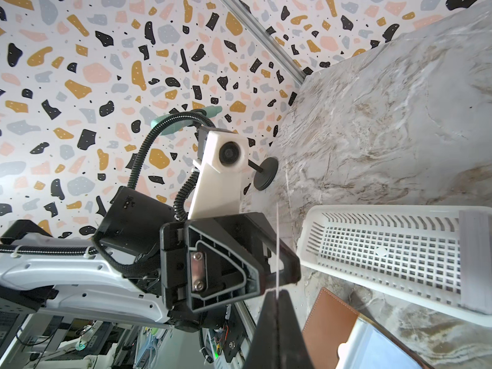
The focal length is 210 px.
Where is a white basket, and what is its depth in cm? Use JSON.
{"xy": [391, 248], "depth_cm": 30.1}
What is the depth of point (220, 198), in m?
0.205
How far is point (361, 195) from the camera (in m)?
0.385
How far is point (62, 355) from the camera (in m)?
0.954
